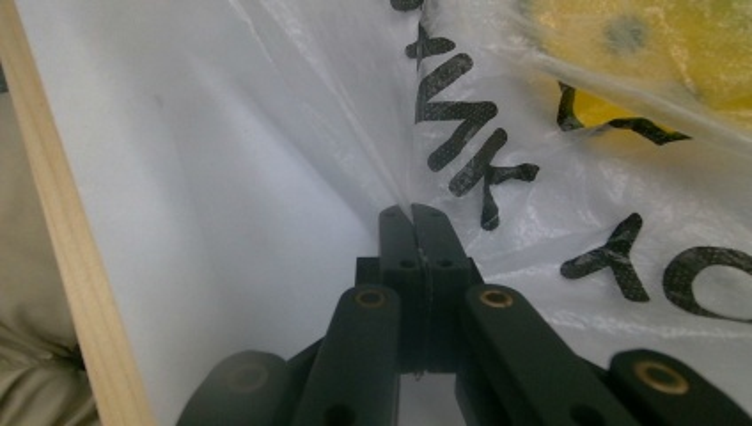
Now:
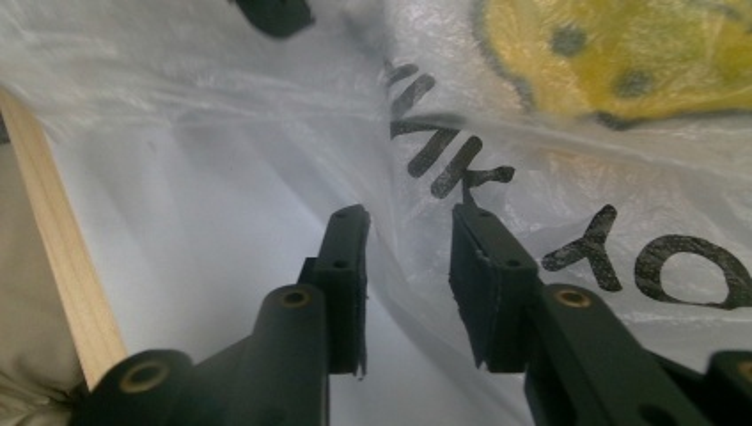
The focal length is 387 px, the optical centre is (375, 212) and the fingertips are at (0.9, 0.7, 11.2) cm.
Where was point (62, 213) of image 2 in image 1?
[61, 171]
